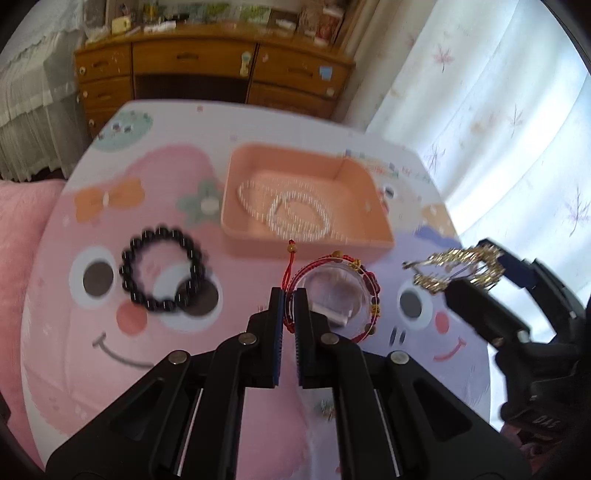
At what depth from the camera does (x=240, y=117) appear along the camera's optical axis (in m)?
0.36

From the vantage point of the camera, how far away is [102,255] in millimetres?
182

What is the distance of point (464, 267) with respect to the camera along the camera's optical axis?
0.365ft

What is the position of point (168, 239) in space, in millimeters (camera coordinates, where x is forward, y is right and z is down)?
(216, -128, 9)

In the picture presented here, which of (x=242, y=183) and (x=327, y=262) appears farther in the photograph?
(x=242, y=183)

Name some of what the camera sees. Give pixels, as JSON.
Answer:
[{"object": "black bead bracelet", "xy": [163, 273]}, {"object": "cartoon-printed tablecloth", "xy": [111, 369]}, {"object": "red string bracelet", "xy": [368, 279]}]

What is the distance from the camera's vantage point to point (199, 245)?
0.22 m

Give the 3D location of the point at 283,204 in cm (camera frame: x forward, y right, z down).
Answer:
(27.7, -0.7, -3.4)

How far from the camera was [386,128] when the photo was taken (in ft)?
1.67

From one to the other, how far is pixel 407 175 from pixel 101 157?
54.9 cm

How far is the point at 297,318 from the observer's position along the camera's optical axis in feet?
0.30

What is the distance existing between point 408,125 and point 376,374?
59.5cm

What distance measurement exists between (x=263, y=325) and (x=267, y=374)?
0.03 metres

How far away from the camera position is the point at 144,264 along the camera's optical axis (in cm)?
19.5

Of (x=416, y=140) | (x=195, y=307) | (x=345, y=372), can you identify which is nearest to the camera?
(x=345, y=372)

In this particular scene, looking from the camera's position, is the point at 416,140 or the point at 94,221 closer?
the point at 94,221

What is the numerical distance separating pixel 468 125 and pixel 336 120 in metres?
0.59

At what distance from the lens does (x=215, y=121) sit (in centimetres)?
33.9
